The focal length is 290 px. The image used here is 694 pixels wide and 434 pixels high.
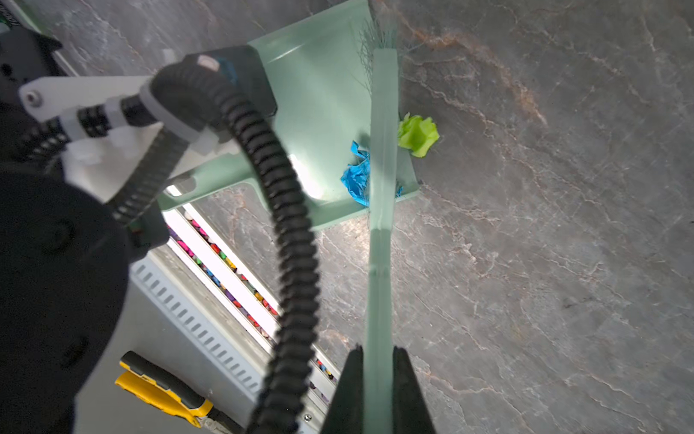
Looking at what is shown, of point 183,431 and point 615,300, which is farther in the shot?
point 183,431

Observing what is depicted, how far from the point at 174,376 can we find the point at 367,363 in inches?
16.69

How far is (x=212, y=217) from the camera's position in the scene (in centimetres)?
31.1

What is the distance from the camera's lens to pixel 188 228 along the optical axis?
12.89 inches

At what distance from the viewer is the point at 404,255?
0.901 ft

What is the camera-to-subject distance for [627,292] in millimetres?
237

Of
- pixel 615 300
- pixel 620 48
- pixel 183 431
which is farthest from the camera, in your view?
pixel 183 431

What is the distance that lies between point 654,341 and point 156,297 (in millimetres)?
522

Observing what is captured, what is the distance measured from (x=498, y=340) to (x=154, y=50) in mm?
410

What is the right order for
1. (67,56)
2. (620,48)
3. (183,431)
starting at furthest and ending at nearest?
(183,431) → (67,56) → (620,48)

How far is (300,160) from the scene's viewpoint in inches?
10.51

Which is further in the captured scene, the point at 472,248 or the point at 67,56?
the point at 67,56

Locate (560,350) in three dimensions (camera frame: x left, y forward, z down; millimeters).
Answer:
(-212, 271, 124)

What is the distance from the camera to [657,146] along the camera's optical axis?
0.194 m

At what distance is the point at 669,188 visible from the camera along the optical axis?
0.202 meters

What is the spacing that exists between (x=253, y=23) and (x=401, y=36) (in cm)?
12.1

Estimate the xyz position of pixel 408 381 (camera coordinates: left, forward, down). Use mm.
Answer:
(-17, 78, 41)

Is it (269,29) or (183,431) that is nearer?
(269,29)

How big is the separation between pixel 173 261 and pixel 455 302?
30.7cm

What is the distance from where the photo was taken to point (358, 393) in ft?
0.248

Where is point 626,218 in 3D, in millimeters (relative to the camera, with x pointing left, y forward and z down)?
(-232, 216, 2)

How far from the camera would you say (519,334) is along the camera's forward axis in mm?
275

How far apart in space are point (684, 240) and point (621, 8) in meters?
0.181
